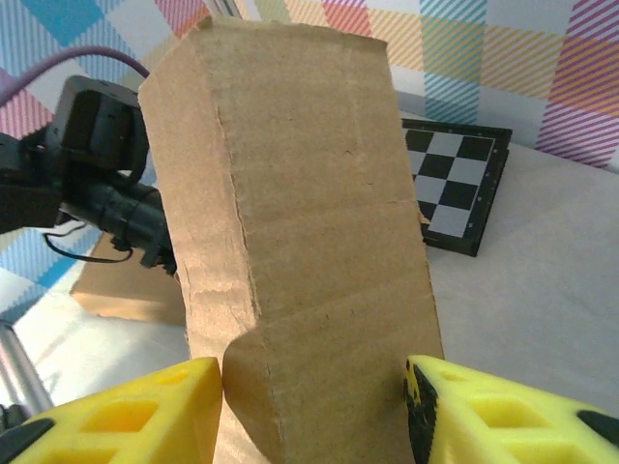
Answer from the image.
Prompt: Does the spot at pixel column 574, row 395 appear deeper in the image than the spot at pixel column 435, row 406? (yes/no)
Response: Yes.

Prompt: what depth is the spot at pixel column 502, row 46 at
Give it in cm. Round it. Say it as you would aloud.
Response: Forty-five centimetres.

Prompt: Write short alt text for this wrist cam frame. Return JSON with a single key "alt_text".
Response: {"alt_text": "Yellow gripper fingers around a brown cardboard piece above a pale surface, with a black robot arm and a checkered board behind."}

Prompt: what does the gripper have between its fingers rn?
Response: a brown cardboard box

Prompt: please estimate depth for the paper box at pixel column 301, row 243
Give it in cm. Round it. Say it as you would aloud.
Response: Nine centimetres.

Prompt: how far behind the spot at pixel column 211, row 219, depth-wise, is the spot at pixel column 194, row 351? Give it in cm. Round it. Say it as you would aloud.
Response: Two centimetres.

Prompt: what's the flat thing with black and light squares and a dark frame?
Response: a checkerboard

